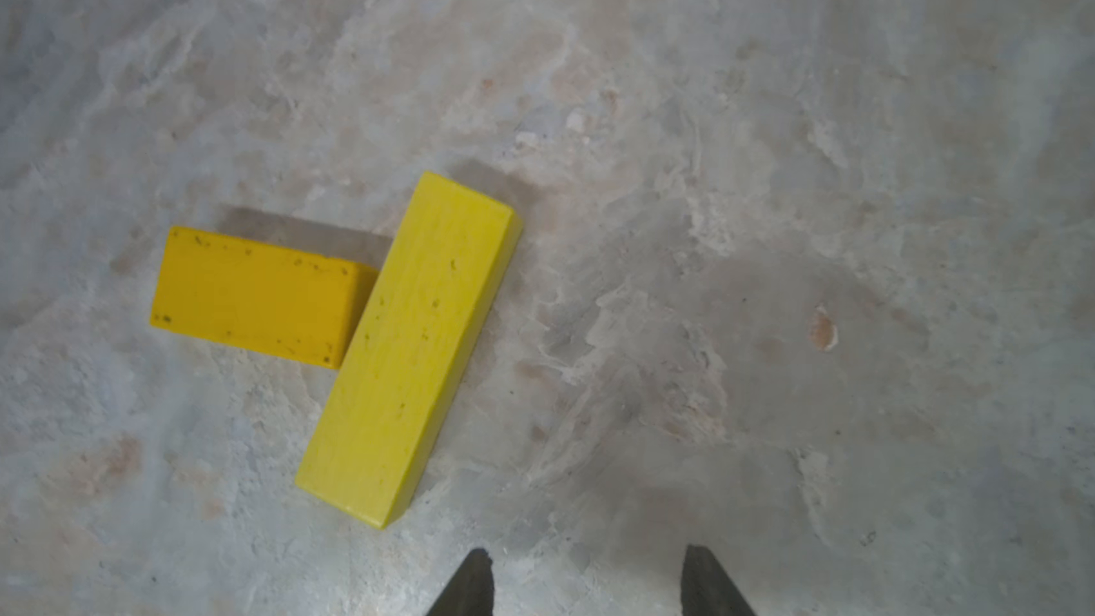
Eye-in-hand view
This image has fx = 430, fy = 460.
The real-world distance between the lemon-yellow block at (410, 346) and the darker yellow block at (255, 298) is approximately 2 inches.
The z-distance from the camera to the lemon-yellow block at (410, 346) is 5 inches.
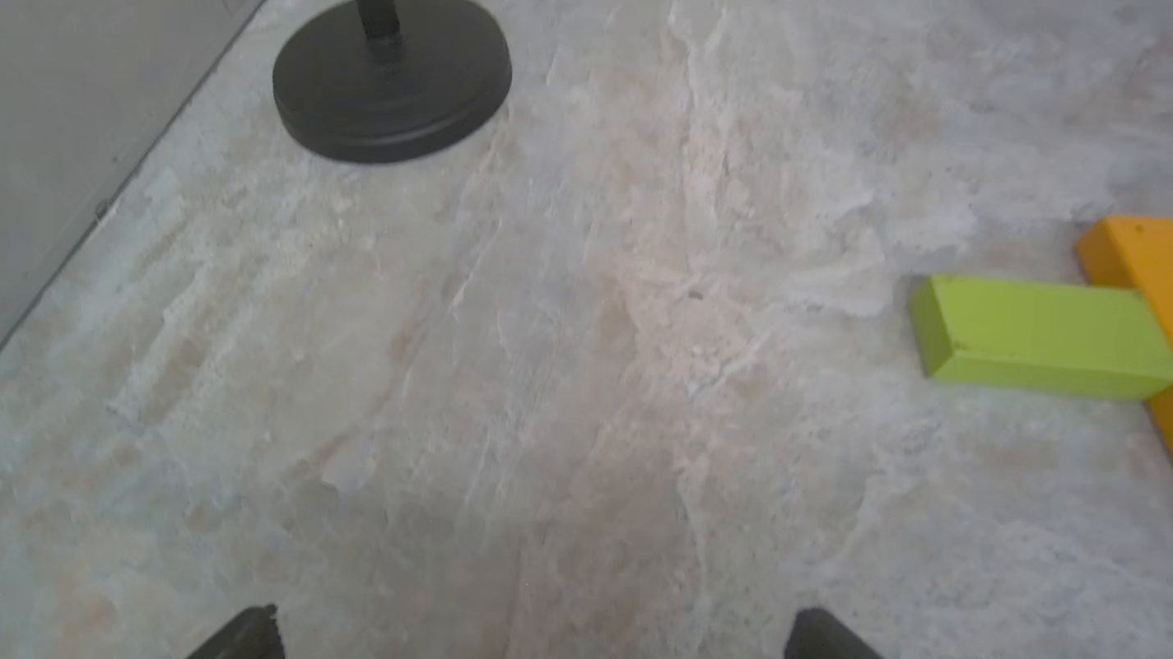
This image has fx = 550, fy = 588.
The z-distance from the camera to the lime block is 6 inches.
